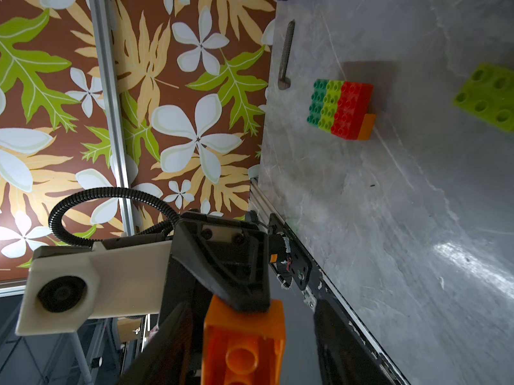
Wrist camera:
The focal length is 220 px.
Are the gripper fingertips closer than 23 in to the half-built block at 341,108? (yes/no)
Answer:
yes
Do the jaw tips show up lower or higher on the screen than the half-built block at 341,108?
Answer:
lower
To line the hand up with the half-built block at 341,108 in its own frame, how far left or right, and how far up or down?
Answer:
4.9 in right and 2.0 in up
